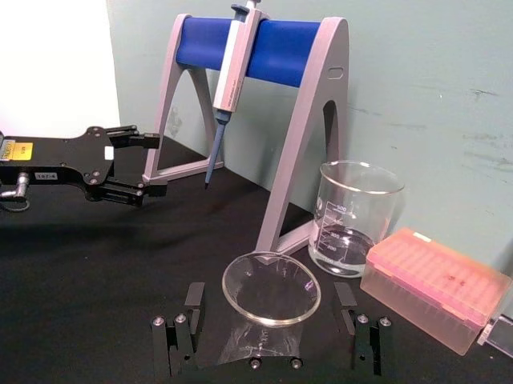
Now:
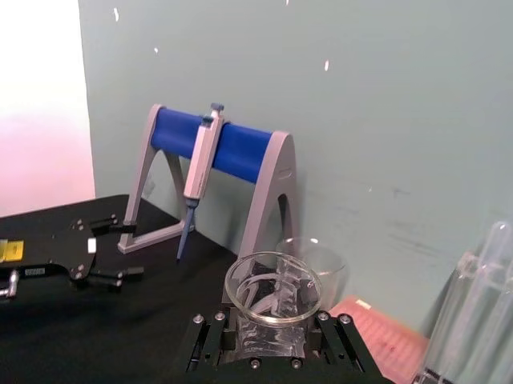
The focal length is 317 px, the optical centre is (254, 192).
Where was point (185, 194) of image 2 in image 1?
[214, 106]
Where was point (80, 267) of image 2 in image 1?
[96, 173]
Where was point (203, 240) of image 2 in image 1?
[232, 176]
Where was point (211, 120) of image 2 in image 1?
[246, 12]
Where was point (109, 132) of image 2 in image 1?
[133, 68]
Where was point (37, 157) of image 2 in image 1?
[62, 96]
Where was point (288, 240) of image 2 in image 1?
[333, 163]
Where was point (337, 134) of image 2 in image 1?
[401, 27]
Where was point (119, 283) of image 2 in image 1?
[139, 193]
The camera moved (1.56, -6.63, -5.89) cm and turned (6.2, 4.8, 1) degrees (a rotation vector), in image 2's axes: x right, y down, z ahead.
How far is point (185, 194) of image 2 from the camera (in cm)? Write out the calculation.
Same point in image 1: (214, 106)
Lens distortion: small
Corrected for the turn = (214, 106) rotated by (-6.2, -4.8, -1) degrees = (187, 142)
Parallax in y = 142 − 194 = -52 px
Pixels from centre = 142 − 192 = -50 px
Depth = (focal length × move down − pixels from centre × move ahead) / parallax = (317 × (-6.63) − (-50) × (-5.89)) / (-52) = (-2101.71 − 294.5) / (-52) = -2396.21 / (-52) = 46.1 cm
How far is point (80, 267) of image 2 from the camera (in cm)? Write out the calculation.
Same point in image 1: (96, 173)
Lens distortion: small
Corrected for the turn = (96, 173) rotated by (-6.2, -4.8, -1) degrees = (61, 210)
Parallax in y = 210 − 267 = -57 px
Pixels from centre = 210 − 192 = 18 px
Depth = (focal length × move down − pixels from centre × move ahead) / parallax = (317 × (-6.63) − 18 × (-5.89)) / (-57) = (-2101.71 − (-106.02)) / (-57) = -1995.69 / (-57) = 35.0 cm
